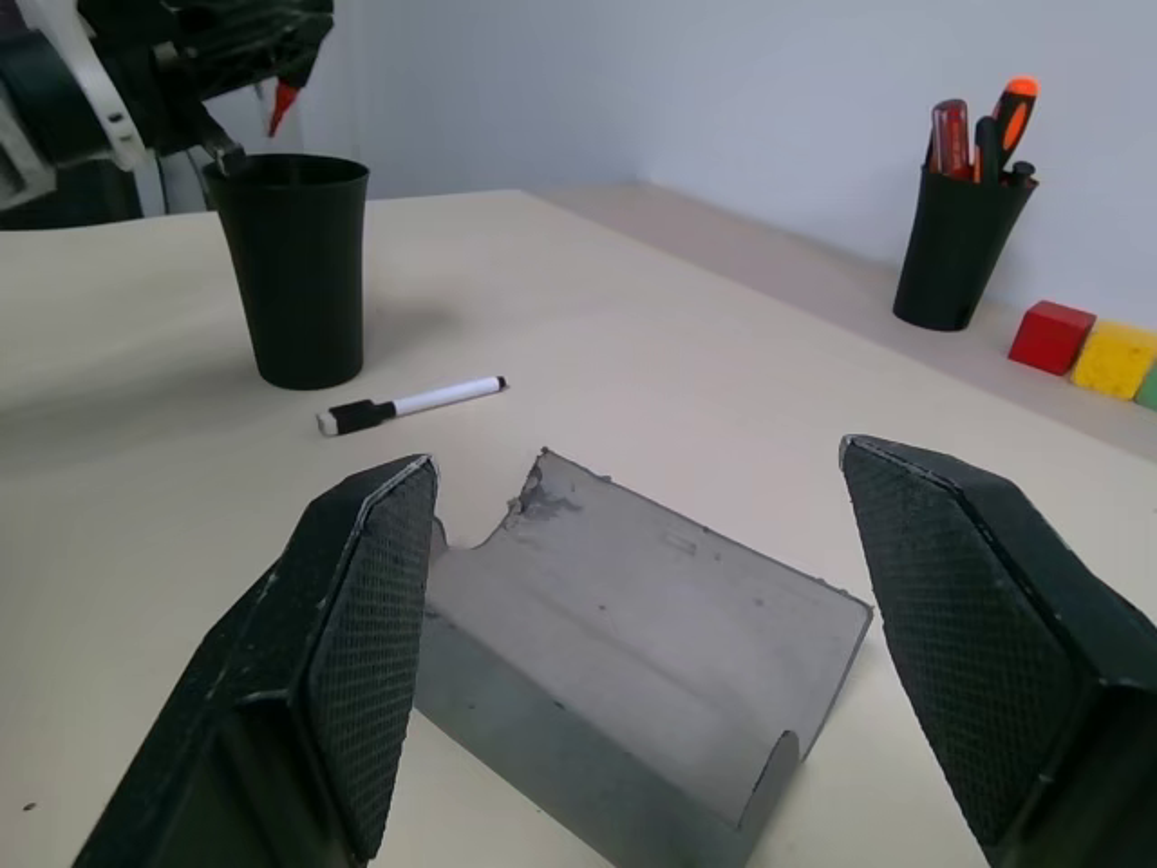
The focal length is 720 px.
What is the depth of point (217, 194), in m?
0.333
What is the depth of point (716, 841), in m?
0.180
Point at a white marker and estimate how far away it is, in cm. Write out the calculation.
Location: (364, 415)
Opposite edges: (318, 426), (504, 379)
Apparent size = sqrt((504 - 318)**2 + (426 - 379)**2) = 192 px
Real size ~ 11.0 cm
Distance from the camera = focal length * real size / apparent size = 720 * 11.0 / 192 = 41.2 cm
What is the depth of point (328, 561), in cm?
6.9
